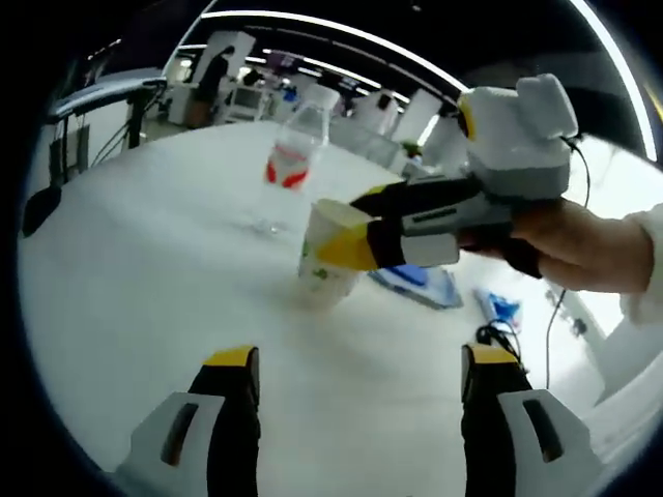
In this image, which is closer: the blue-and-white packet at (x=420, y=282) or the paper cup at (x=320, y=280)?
the paper cup
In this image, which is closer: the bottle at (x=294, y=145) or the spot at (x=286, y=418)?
the spot at (x=286, y=418)
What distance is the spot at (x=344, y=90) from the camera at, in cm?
256.2 centimetres
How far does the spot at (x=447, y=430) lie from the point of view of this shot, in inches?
5.6 inches
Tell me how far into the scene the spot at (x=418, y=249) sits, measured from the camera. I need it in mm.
121 millimetres
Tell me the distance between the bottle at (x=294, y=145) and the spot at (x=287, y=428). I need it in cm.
23.4 centimetres
